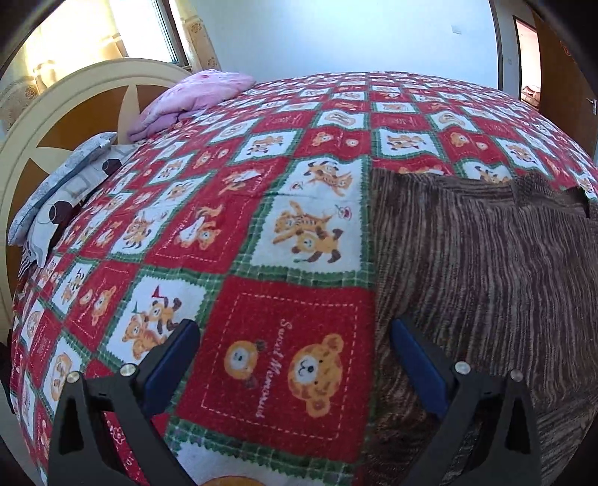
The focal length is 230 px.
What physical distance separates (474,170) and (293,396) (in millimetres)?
253

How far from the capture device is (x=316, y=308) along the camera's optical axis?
0.12 m

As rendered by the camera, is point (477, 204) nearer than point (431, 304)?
No

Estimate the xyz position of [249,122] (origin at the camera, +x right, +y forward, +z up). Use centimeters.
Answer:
(-8.1, 38.0, 25.4)

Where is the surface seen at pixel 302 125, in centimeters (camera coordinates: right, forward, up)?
(1.5, 31.3, 20.0)

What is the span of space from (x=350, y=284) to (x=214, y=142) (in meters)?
0.36

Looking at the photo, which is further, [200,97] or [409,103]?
[200,97]

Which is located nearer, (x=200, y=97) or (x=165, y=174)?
(x=165, y=174)

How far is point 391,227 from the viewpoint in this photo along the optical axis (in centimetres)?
13.3

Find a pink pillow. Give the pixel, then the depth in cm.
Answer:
(194, 97), 70.5 cm

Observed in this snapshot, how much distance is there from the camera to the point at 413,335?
0.274 feet

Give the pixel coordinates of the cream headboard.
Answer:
[75,94]

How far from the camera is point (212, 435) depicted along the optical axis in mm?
81

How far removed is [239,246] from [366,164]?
153 millimetres

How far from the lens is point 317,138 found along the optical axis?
0.899ft

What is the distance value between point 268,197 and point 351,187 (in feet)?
0.24

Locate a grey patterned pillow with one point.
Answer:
(66,187)

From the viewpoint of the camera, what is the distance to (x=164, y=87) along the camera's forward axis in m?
0.90

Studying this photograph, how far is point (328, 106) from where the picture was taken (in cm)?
37.2

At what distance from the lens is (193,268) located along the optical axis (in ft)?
0.51
